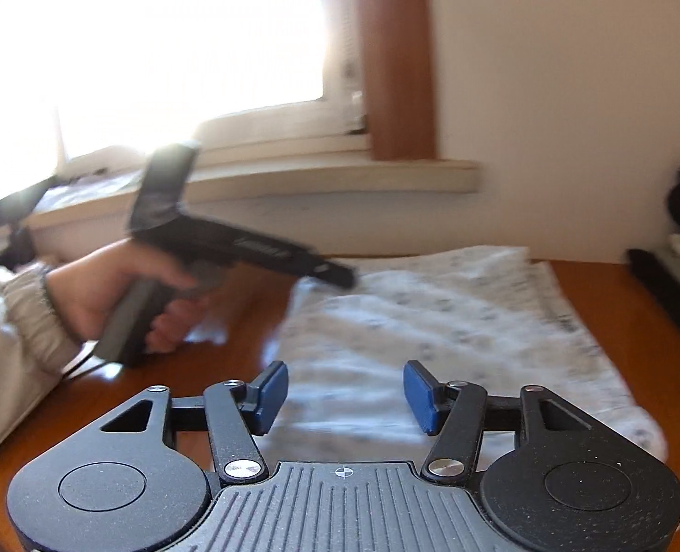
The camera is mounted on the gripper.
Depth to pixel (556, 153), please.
13.1 in.
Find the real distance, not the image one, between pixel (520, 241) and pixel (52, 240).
32.0 in.
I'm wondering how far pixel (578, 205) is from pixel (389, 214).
9.9 in.
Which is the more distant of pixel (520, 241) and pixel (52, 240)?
Pixel (52, 240).
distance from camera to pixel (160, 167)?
8.9 in.
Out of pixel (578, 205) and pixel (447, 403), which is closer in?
Pixel (447, 403).
